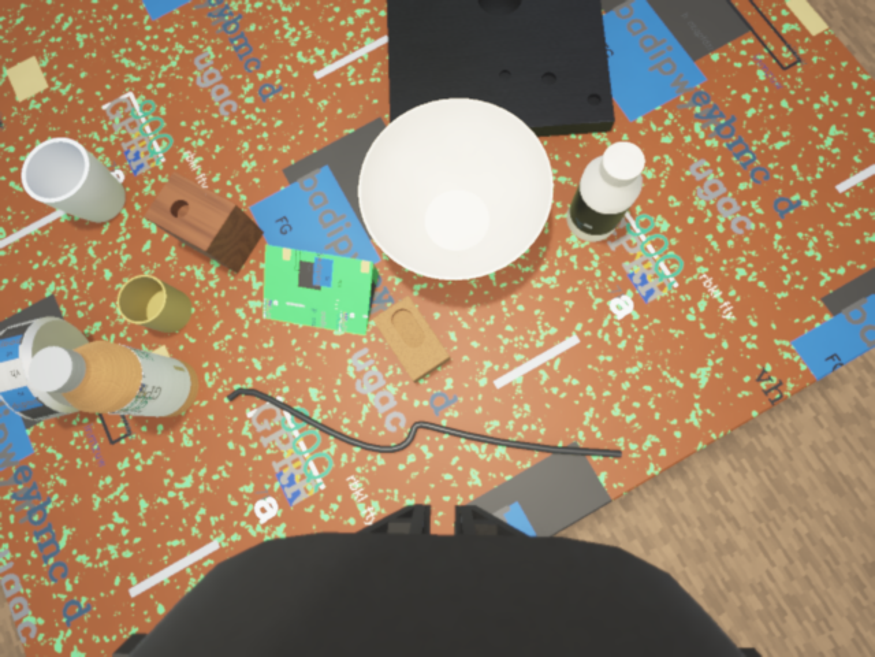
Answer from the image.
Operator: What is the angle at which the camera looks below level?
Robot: 78°.
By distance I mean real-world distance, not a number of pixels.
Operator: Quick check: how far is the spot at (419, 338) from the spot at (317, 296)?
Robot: 10 cm.
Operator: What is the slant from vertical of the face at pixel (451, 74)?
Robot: 90°.
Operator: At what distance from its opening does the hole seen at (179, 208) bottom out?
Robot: 1 cm.
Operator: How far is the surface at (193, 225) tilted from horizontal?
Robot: 0°.
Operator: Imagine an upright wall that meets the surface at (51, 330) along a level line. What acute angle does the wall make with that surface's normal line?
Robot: 90°.
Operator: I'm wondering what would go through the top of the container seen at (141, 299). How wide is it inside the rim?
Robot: 4 cm.
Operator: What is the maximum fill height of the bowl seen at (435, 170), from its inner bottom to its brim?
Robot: 7 cm.
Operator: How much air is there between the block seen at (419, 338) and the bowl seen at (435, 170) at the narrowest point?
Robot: 3 cm.
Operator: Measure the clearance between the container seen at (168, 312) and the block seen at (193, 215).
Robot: 4 cm.
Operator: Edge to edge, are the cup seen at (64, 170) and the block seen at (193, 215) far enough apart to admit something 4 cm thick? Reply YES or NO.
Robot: YES.
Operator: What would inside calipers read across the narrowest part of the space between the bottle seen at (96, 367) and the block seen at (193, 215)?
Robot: 10 cm.
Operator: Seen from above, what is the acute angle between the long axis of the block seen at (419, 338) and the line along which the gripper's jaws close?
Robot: 55°.
